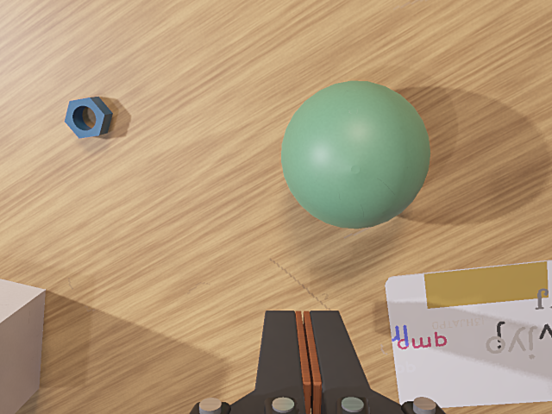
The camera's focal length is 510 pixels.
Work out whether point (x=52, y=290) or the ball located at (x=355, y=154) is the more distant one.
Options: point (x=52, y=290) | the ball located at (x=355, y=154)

point (x=52, y=290)

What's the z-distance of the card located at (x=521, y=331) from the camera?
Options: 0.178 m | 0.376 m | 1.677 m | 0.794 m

0.178 m

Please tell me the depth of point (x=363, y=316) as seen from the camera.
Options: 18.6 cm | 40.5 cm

18.6 cm

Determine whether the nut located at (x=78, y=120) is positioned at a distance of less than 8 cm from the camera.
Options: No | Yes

No

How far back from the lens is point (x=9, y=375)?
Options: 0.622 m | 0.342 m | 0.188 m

0.188 m

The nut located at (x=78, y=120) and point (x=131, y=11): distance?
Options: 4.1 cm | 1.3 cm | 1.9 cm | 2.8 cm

4.1 cm

